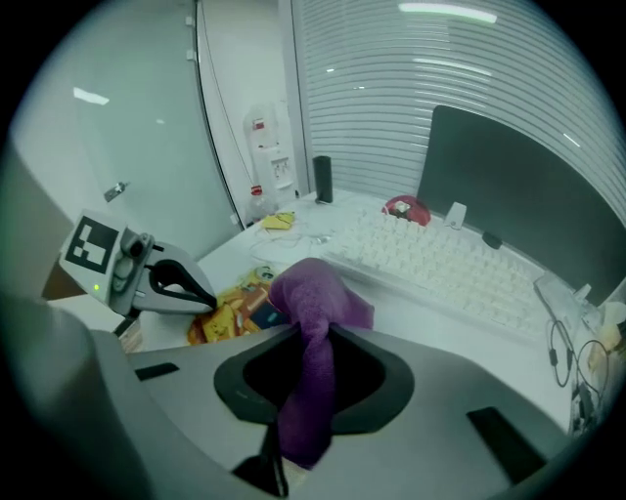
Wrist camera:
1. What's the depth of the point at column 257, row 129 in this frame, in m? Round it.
1.19 metres
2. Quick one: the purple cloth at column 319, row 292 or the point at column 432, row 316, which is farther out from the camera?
the point at column 432, row 316
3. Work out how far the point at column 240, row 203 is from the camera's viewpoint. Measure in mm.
1423 millimetres
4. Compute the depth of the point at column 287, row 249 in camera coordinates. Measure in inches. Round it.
10 inches
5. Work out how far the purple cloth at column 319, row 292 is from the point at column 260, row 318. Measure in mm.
101 millimetres
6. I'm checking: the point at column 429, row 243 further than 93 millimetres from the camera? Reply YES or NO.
YES
